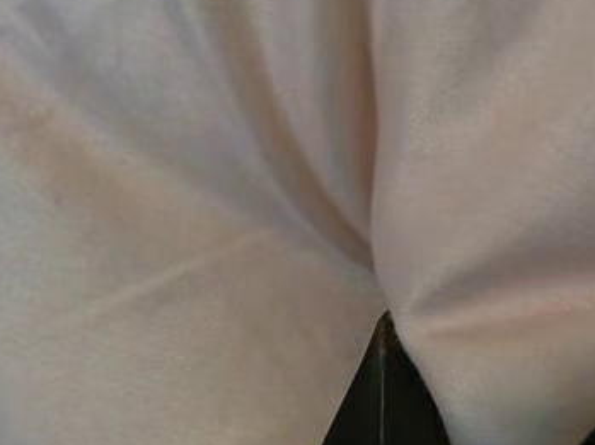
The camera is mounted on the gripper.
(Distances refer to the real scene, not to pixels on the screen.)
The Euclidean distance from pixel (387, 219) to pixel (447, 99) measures 1.6 centimeters.
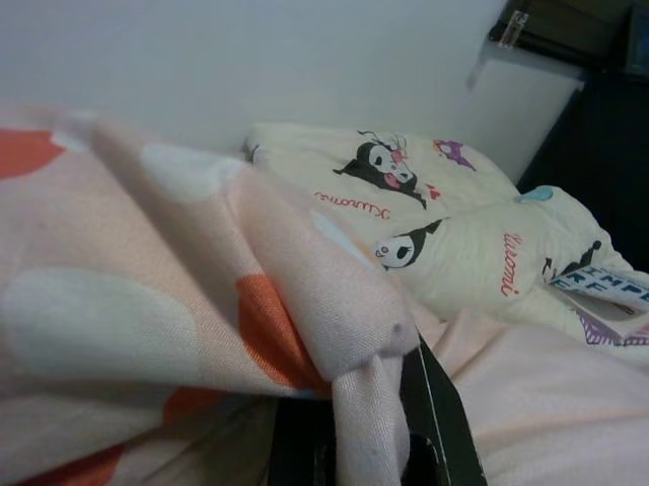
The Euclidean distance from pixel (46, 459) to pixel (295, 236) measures 5.4 centimeters.
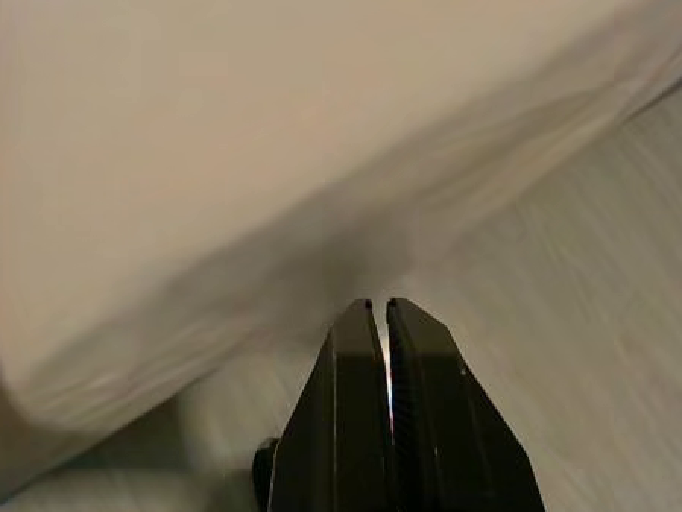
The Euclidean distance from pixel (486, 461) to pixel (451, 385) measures 1.1 centimeters.
